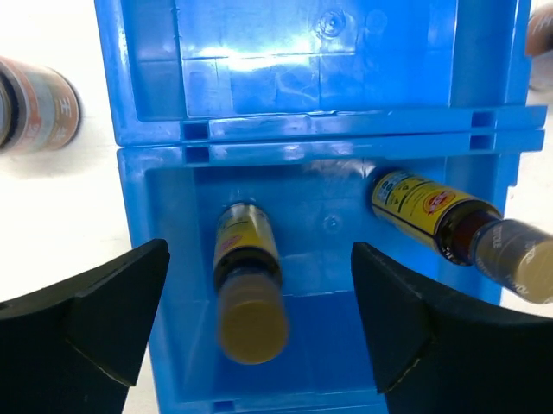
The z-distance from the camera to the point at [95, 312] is 0.09 m.
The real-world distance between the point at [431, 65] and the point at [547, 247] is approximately 0.18 m.
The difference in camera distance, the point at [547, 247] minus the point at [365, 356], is -0.09 m.
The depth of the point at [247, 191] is 0.27 m.
